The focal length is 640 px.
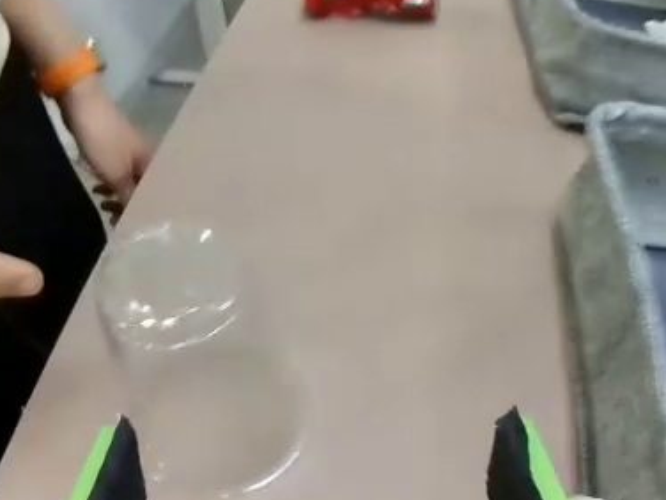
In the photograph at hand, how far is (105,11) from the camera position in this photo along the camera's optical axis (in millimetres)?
1904

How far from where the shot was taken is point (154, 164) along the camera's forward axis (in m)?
0.435

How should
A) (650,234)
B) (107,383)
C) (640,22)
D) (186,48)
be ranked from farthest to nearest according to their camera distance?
(186,48) → (640,22) → (650,234) → (107,383)

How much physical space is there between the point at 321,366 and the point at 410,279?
0.246 ft

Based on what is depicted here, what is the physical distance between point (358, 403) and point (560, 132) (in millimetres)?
268

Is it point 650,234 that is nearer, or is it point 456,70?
point 650,234

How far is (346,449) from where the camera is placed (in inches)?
11.33

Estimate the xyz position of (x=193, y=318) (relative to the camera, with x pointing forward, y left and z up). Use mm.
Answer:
(219, 48, -24)

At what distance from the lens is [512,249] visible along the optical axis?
1.220ft

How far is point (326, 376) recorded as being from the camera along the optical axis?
1.034ft

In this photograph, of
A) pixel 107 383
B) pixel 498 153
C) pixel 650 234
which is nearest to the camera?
pixel 107 383

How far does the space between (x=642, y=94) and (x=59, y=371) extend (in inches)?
16.52

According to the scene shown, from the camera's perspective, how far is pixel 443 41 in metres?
0.544

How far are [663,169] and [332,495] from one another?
0.897ft

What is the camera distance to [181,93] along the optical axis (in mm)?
2241

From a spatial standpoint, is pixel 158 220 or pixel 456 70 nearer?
pixel 158 220

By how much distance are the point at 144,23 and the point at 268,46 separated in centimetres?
185.0

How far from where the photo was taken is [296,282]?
358 millimetres

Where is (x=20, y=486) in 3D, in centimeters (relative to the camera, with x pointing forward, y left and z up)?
(26.9, 14.9, -11.4)

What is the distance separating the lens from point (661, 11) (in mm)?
595

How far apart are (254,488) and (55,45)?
0.415m

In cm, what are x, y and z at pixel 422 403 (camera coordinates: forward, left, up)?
(30.4, -4.4, -7.4)

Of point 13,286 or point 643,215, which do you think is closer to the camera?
point 13,286
